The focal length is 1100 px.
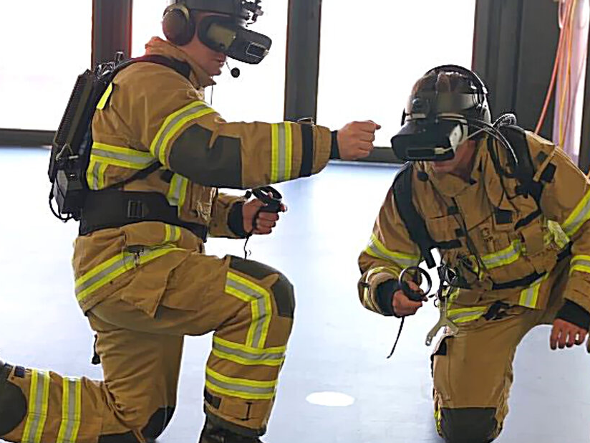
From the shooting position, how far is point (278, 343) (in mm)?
2465

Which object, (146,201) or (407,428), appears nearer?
(146,201)

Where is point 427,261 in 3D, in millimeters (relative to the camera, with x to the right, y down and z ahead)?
(335, 100, 2769)

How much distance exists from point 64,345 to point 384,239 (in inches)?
52.9

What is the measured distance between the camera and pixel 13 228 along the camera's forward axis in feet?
18.4

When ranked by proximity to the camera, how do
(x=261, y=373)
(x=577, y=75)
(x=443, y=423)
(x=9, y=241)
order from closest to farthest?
(x=261, y=373)
(x=443, y=423)
(x=9, y=241)
(x=577, y=75)

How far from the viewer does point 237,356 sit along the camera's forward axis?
2.44 metres

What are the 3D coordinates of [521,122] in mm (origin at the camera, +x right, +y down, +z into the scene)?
(1789, -777, 8675)

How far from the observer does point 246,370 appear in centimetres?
244

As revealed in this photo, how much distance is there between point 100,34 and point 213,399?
7.20 meters

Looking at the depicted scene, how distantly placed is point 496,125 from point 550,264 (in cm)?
39

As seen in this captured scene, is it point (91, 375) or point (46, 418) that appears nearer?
point (46, 418)

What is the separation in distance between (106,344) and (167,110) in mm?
634

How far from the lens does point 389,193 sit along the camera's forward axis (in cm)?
285

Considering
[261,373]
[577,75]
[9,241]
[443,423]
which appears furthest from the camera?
[577,75]

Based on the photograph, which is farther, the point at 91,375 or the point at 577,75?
the point at 577,75

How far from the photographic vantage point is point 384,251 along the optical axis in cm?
278

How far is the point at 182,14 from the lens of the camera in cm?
254

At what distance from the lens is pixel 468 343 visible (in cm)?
292

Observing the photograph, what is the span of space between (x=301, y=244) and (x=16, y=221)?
155 centimetres

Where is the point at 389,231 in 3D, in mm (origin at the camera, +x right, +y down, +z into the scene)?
(240, 25, 2798)

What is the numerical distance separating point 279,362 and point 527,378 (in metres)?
1.23

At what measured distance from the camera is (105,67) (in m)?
2.72
